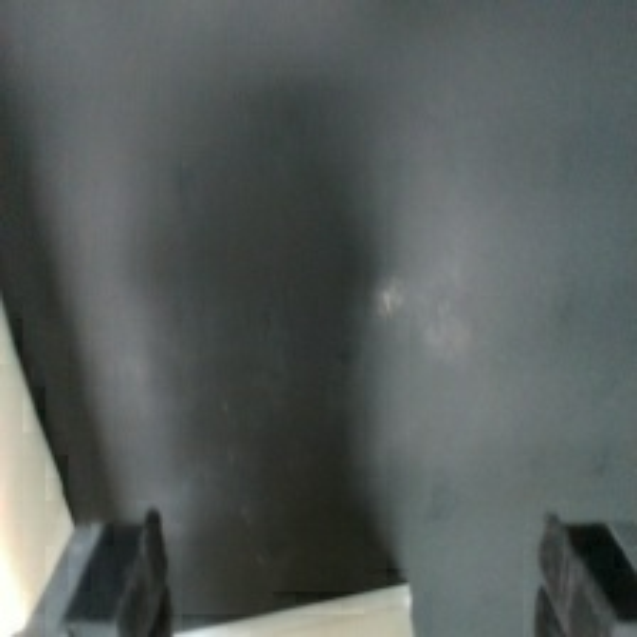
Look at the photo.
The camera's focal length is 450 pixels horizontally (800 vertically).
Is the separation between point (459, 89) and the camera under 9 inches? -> yes
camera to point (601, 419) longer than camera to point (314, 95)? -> yes
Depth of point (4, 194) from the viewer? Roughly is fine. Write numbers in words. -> four inches
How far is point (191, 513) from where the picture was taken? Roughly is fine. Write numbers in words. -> six inches
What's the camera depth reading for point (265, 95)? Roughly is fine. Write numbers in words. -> four inches
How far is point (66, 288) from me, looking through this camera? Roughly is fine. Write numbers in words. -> five inches
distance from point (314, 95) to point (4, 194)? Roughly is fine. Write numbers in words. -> three inches
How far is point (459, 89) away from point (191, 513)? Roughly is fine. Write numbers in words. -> four inches
